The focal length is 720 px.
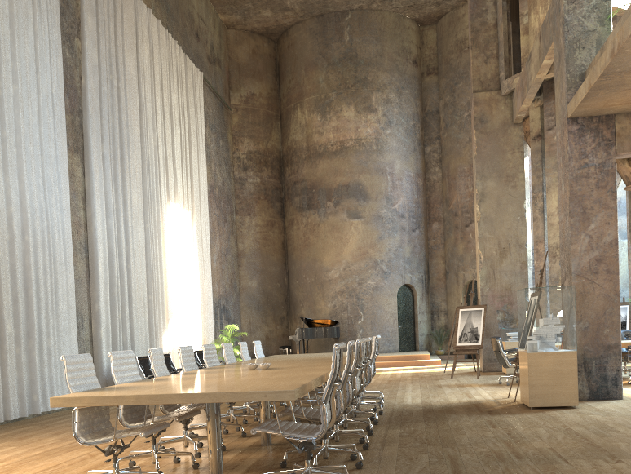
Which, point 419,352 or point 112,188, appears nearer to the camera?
point 112,188

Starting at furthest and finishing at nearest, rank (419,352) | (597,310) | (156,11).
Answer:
(419,352), (156,11), (597,310)

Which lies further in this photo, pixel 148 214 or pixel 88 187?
pixel 148 214

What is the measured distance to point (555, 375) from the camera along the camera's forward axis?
9.04 metres

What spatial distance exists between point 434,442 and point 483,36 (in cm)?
1318

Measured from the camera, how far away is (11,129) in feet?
35.3

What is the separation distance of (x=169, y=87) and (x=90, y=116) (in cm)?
509

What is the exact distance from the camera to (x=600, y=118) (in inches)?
405

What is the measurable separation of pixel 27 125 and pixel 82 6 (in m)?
3.59

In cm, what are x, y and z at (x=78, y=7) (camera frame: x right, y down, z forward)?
(-437, -416, 1390)

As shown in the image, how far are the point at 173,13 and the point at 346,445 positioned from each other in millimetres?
16303

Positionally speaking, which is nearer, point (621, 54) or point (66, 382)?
point (66, 382)

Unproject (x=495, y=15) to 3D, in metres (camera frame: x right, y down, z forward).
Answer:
(4.11, -5.00, 17.85)

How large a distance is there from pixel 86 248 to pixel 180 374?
7.19 m

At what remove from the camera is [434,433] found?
23.8ft

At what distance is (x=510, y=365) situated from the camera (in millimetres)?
12753

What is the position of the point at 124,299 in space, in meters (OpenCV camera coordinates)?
(-3.79, 1.22, 14.04)

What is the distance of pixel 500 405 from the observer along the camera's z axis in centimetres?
969

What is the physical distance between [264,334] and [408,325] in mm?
4950

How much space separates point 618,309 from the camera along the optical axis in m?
9.92

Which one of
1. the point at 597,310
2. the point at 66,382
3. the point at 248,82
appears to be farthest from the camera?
the point at 248,82

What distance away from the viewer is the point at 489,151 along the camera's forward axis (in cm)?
1738

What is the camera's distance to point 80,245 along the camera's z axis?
42.1 feet
